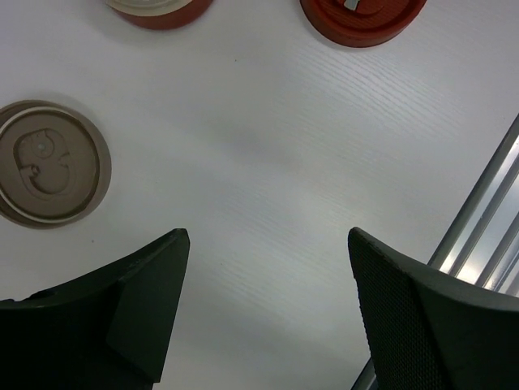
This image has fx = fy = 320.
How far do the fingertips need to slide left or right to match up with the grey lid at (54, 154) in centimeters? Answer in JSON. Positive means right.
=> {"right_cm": -19.8}
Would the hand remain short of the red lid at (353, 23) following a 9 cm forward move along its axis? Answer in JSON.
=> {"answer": true}
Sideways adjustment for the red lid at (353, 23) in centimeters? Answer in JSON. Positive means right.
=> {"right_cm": 7.6}
